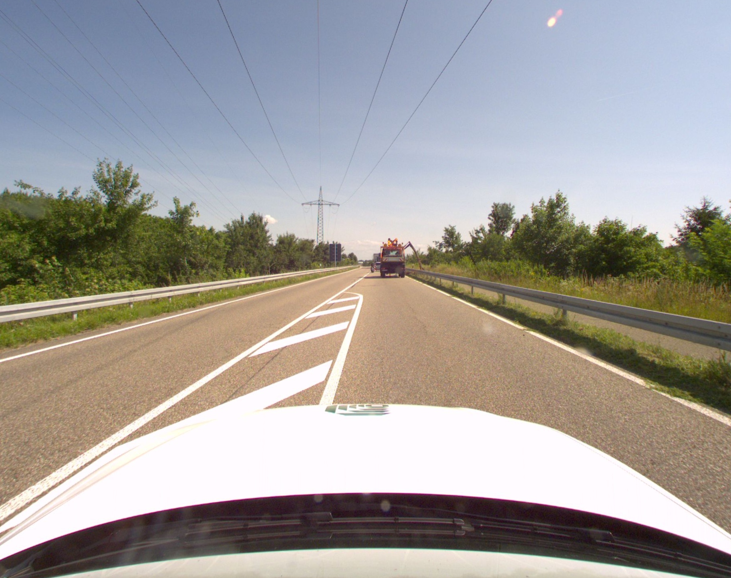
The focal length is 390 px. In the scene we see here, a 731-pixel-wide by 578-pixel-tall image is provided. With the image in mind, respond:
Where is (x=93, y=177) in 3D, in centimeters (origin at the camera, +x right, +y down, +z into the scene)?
(-1141, -461, 1559)

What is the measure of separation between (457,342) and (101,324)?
8.24 m

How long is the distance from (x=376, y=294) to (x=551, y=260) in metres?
17.0

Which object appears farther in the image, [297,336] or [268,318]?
[268,318]

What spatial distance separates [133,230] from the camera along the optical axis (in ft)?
57.3

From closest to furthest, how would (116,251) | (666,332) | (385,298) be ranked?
1. (666,332)
2. (385,298)
3. (116,251)

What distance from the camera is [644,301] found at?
11.1m

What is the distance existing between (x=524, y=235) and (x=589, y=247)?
17.7 feet

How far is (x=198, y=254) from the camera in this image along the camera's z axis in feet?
95.8

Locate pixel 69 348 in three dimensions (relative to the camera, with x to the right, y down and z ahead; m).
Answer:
(-5.46, 1.06, 7.08)

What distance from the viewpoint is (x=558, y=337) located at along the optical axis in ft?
25.0

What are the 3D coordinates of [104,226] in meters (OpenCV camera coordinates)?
(-11.18, -2.66, 16.09)

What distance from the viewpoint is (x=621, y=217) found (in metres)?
25.6

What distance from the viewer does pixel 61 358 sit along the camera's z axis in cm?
632

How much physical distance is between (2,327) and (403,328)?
8.20 m

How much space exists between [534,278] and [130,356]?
18180mm

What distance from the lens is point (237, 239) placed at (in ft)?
134

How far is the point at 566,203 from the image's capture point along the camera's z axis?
89.5 ft

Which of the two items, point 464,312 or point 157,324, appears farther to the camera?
point 464,312

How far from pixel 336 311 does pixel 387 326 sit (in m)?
3.00

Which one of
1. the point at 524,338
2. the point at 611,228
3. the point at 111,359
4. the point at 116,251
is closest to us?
the point at 111,359

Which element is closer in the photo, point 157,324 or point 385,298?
point 157,324

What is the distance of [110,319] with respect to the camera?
31.6 ft
